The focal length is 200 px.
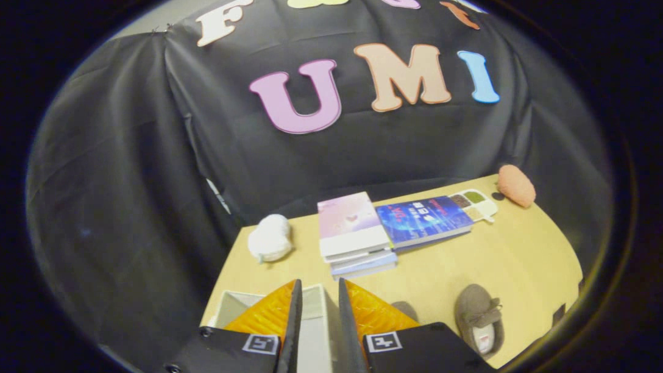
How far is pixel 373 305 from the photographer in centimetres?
9.3

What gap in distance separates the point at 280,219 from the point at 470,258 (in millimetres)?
591

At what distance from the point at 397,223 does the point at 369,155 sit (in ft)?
1.278

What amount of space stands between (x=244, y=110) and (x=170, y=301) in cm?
82.9

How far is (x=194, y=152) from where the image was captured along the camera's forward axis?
26.53 inches

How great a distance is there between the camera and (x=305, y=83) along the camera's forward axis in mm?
646

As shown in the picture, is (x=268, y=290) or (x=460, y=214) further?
(x=460, y=214)

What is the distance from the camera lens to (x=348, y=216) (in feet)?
1.809

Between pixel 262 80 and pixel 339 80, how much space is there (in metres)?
0.284

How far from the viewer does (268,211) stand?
899mm

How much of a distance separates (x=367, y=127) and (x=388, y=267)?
1.888ft

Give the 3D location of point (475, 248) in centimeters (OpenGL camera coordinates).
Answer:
(41.1, -18.4, -43.1)

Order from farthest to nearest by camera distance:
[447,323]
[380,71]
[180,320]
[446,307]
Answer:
1. [380,71]
2. [180,320]
3. [446,307]
4. [447,323]

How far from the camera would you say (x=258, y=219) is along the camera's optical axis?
91.3cm

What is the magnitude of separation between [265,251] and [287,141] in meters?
0.487

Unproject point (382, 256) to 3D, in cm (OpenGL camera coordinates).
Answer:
(12.8, -19.2, -44.8)

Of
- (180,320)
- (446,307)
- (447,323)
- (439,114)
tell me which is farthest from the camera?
(439,114)

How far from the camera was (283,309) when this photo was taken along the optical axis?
0.290ft

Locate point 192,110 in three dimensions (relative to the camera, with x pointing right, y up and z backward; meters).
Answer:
(-0.551, 0.374, -0.609)

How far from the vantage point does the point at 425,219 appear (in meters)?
0.526

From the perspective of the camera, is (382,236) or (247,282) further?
(247,282)

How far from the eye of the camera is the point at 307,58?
58.8 cm

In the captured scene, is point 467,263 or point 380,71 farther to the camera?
point 380,71
